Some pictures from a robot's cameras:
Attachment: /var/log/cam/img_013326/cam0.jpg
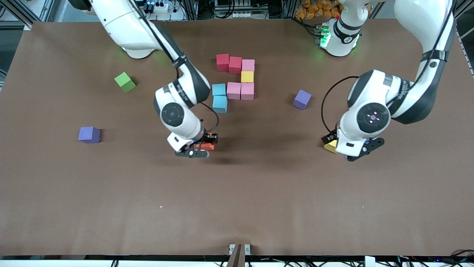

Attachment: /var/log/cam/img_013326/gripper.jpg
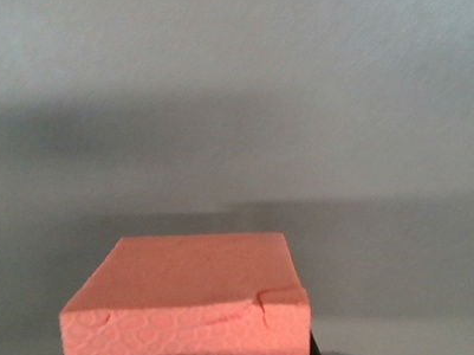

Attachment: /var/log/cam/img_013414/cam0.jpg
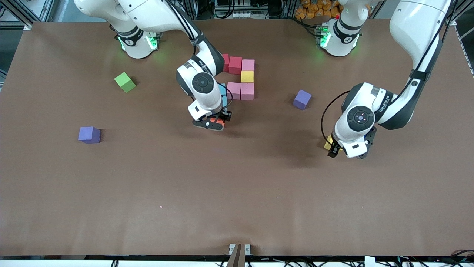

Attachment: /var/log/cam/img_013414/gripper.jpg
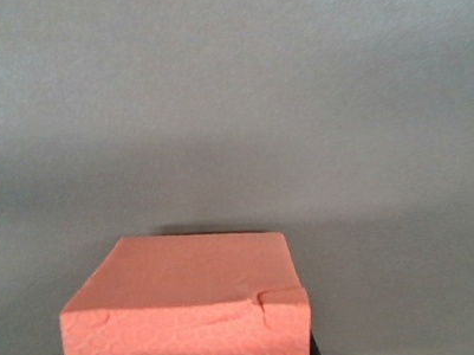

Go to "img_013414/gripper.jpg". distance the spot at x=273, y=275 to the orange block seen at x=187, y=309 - 29 mm
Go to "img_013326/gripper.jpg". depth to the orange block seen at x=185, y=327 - 106 mm
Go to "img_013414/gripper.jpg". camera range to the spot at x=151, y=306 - 106 mm
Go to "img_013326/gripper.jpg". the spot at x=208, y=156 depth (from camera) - 215 mm
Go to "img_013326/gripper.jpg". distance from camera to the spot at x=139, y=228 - 228 mm
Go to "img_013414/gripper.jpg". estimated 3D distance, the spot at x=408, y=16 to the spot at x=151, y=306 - 133 mm
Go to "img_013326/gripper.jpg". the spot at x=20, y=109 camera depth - 219 mm
